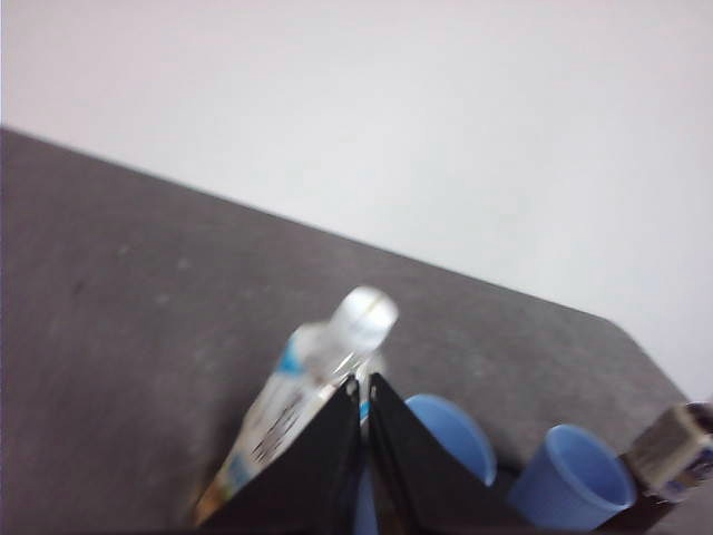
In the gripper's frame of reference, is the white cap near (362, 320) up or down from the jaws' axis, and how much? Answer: 4.8 centimetres down.
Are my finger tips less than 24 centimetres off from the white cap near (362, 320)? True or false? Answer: True.
